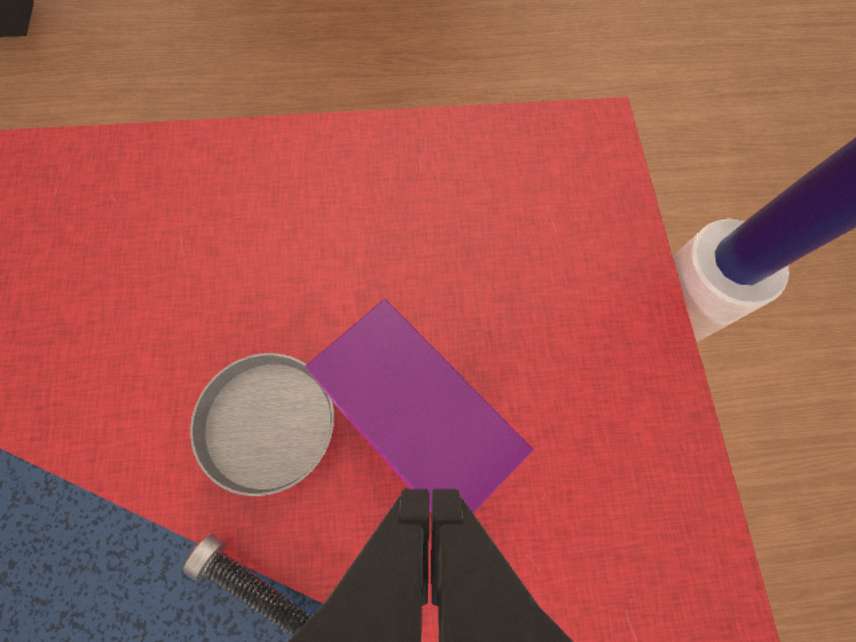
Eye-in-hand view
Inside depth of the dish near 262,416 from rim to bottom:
0.7 inches
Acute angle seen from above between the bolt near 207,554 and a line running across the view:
31°
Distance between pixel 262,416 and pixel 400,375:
7.8 inches
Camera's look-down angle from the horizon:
71°
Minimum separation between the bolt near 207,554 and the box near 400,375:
4.1 inches
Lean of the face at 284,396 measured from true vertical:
90°
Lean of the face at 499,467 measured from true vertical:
90°
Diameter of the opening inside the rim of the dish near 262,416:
4.3 inches
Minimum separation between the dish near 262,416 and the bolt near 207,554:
1.3 inches
